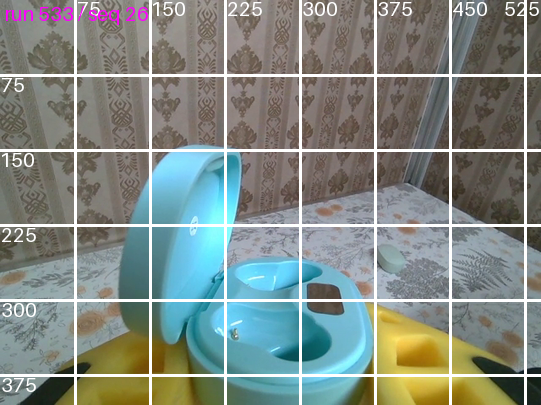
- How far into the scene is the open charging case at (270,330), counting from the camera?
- 7 centimeters.
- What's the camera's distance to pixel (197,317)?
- 7 centimeters.
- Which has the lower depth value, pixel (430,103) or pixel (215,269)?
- Pixel (215,269).
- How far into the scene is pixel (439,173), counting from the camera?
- 93 centimeters.
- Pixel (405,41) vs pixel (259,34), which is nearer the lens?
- Pixel (259,34).
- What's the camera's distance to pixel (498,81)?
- 76 centimeters.
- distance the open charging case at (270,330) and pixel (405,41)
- 84 centimeters.
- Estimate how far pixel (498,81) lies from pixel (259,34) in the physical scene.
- 58 centimeters.
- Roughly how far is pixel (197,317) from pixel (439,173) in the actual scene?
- 99 centimeters.
